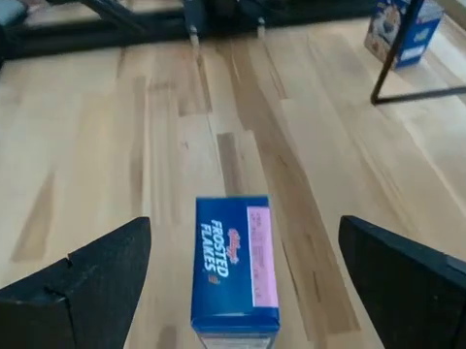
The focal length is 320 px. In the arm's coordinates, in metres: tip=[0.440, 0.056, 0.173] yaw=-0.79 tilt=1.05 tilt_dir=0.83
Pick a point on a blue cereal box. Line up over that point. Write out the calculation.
Blue cereal box: at (235, 308)
Where the gripper would land: (249, 285)
Gap right in the image ≈ -0.008 m
Gap up in the image ≈ -0.011 m
Image right, in the arm's axes = (cos(yaw), sin(yaw)) = (cos(-0.79), sin(-0.79)) = (0.704, -0.710)
Image up, in the arm's axes = (-sin(yaw), cos(yaw)) = (0.710, 0.704)
Move = gap right * image right + gap up * image up = -0.008 * (0.704, -0.710) + (-0.011) * (0.710, 0.704) = (-0.013, -0.002) m
New position = tip + move = (0.440, 0.056) + (-0.013, -0.002) = (0.427, 0.054) m
Distance to move = sqrt((-0.013)^2 + (-0.002)^2) = 0.013 m
Lined up before moving (within 0.02 m)? 0.013 < 0.02, so yes
